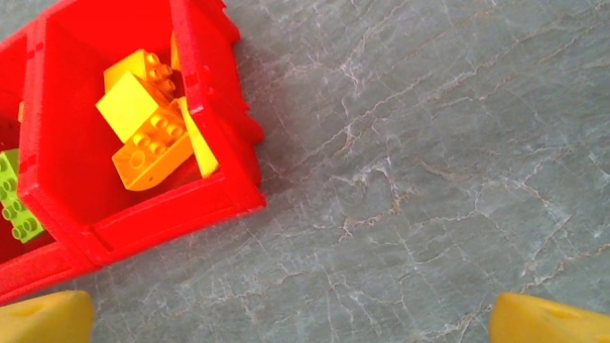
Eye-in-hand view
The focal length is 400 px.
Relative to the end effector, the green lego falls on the left.
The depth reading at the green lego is 0.275 metres.
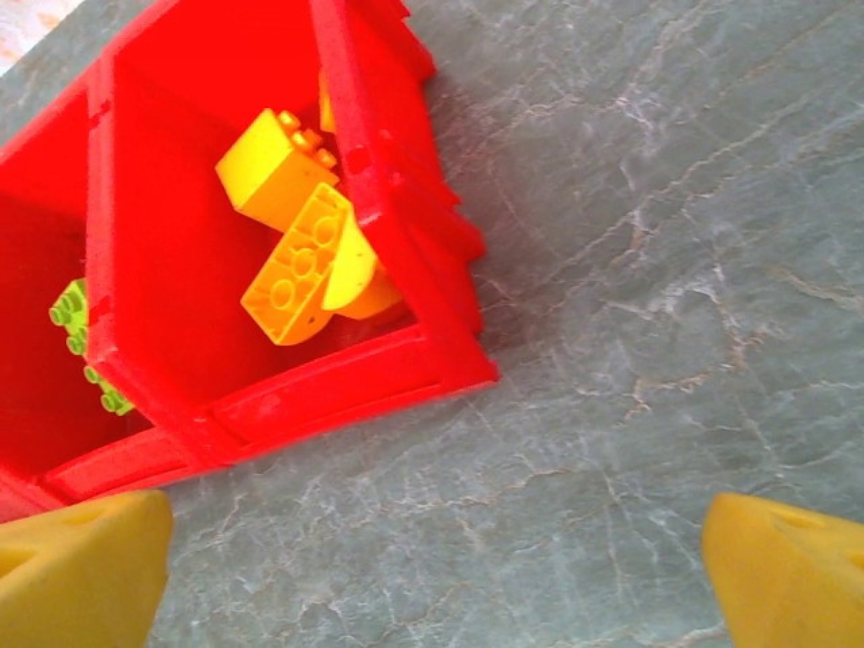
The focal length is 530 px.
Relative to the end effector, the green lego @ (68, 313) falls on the left.
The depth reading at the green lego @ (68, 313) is 0.246 metres.
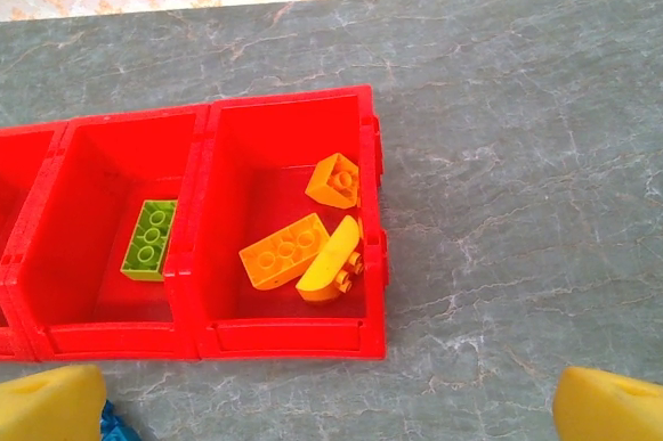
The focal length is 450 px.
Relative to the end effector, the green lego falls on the left.
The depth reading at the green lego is 0.347 metres.
